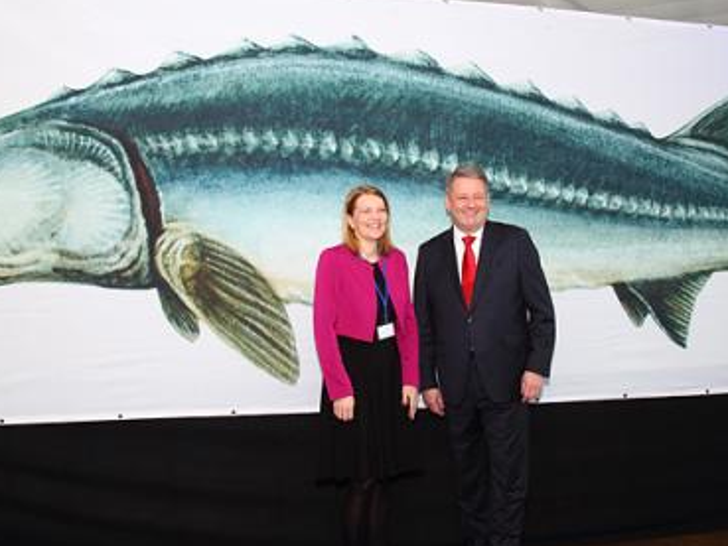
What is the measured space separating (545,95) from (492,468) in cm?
145

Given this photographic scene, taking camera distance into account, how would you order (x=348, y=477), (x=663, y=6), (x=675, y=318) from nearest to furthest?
(x=348, y=477), (x=675, y=318), (x=663, y=6)

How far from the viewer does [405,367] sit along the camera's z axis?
2.87 meters

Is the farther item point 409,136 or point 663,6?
point 663,6

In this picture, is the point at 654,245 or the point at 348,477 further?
the point at 654,245

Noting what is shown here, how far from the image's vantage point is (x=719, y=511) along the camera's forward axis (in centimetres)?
351

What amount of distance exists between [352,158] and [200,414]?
1.06 m

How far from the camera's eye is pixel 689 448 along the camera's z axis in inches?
136

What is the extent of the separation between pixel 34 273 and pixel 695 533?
278 cm

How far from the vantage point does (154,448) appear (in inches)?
117

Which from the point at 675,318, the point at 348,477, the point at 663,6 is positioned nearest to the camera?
the point at 348,477

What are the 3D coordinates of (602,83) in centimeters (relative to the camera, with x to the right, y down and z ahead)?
(95, -75, 336)

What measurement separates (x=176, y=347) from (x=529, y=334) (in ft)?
3.98

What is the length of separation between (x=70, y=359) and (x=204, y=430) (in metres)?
0.51

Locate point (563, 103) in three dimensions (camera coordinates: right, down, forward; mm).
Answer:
(783, -665, 3316)

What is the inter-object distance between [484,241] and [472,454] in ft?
2.44

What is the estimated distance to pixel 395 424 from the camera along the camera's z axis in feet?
9.19

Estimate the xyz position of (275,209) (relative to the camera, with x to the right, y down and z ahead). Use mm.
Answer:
(-313, -224, 3041)

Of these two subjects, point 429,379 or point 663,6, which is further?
point 663,6

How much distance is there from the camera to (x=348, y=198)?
111 inches

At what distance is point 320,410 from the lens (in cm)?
283

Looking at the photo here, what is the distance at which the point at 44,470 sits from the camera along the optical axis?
2.91 meters

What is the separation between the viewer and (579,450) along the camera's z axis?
3.31 m
